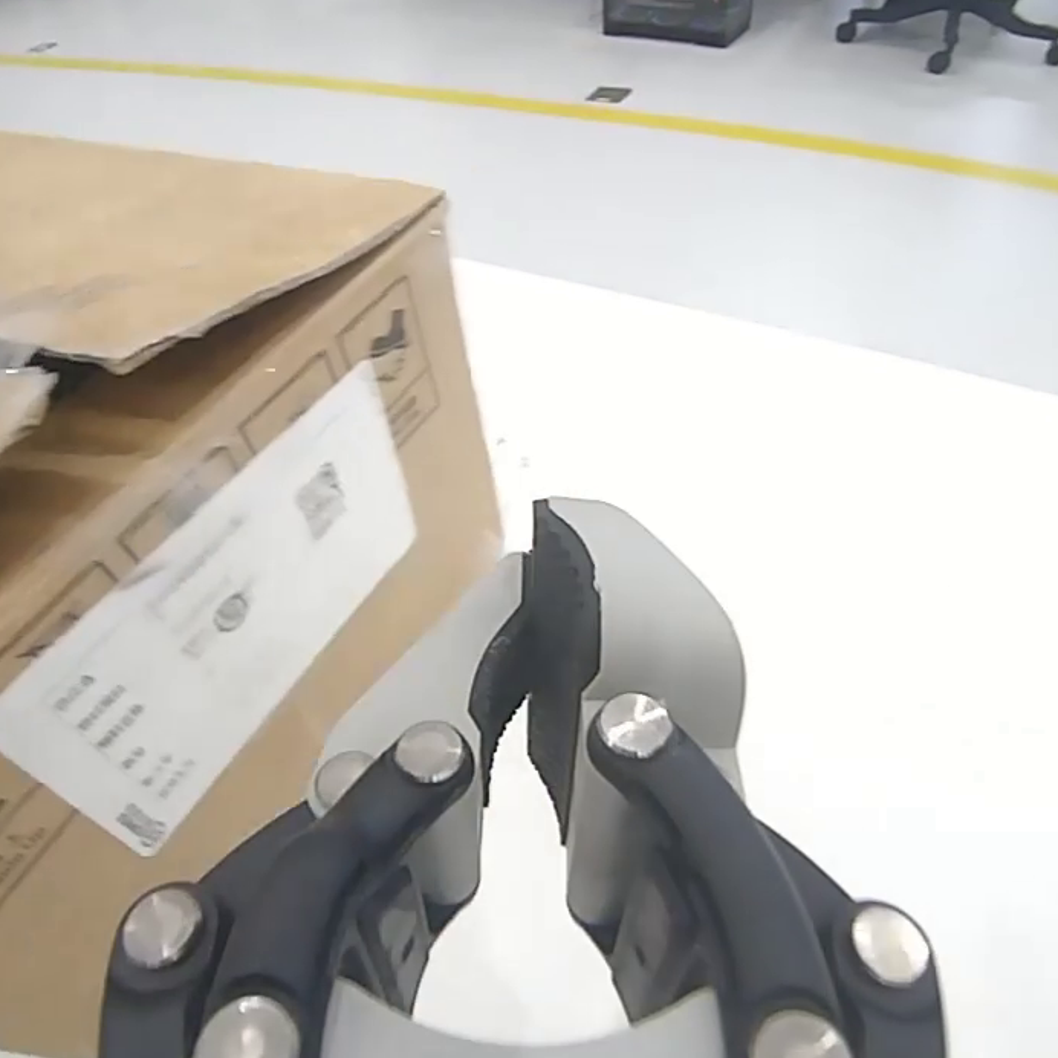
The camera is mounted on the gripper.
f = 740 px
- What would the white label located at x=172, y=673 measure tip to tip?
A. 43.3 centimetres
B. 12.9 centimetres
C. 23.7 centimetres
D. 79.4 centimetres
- B
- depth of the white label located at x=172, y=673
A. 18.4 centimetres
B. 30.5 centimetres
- A
